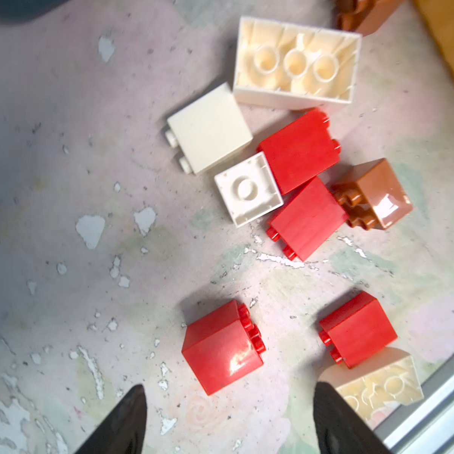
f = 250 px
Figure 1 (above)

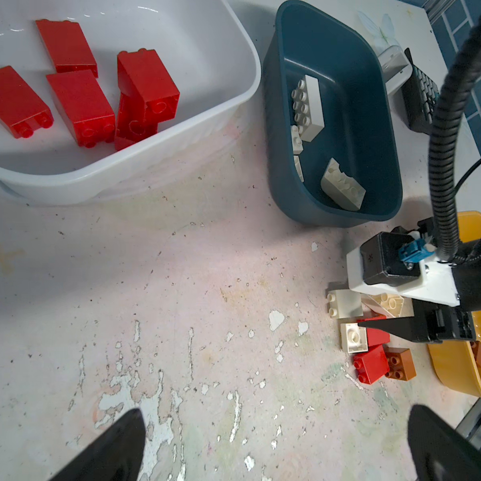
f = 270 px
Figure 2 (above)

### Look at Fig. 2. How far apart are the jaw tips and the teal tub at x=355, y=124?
That's about 404 mm.

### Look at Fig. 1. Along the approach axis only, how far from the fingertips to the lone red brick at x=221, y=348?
The lone red brick at x=221, y=348 is 45 mm ahead.

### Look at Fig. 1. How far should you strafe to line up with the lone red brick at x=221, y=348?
4 mm to the left or so.

